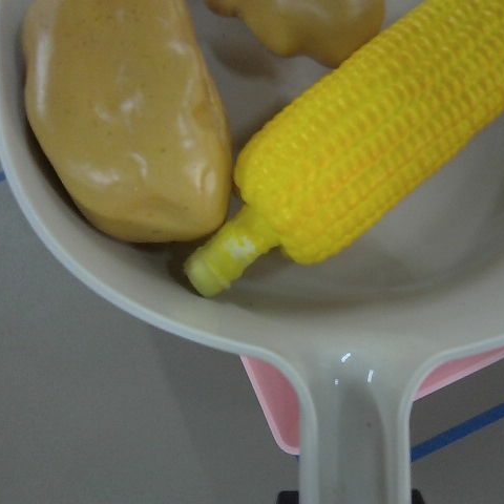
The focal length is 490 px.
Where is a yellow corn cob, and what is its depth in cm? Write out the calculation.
Pixel: (399, 116)
Opposite edges: (337, 69), (427, 178)
Size in the image = √((427 − 337)² + (178 − 69)²) = 141 px
Real size ≈ 4.7 cm
Depth = focal length × real size / size in the image = 490 × 4.7 / 141 = 16.3 cm
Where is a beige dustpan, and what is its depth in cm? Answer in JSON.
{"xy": [357, 421], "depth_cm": 13.7}
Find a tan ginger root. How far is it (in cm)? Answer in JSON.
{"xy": [303, 21], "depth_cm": 17.1}
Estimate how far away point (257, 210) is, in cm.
15.7
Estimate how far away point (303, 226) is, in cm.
15.4
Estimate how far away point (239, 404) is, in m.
0.415
